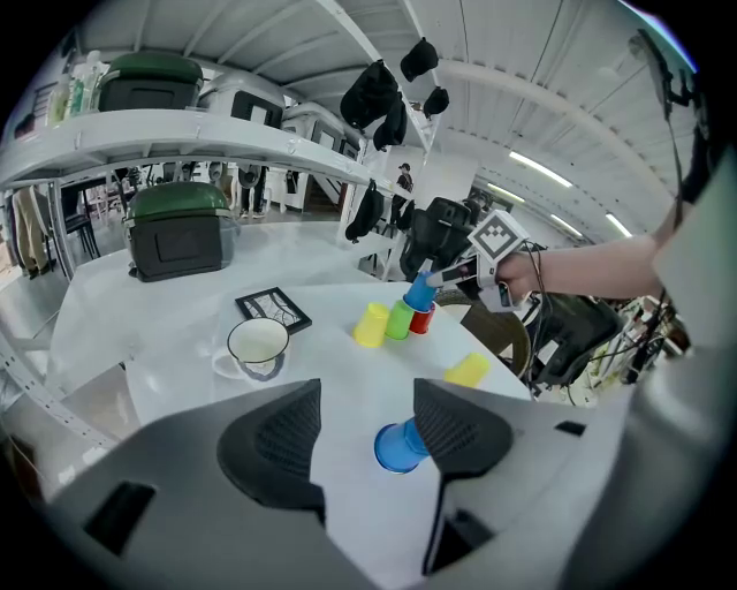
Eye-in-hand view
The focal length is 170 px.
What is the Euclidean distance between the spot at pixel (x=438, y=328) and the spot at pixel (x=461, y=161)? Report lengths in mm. My estimate is 5337 mm.
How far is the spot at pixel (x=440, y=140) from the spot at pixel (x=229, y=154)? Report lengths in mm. 4778 mm
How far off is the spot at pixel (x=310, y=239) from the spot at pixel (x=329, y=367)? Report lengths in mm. I'd say 779 mm.
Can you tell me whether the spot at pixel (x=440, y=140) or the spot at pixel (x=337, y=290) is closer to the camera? The spot at pixel (x=337, y=290), I think.
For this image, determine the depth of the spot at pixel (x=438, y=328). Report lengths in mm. About 478 mm.
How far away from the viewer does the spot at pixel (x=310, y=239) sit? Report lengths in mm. I'd estimate 896 mm.
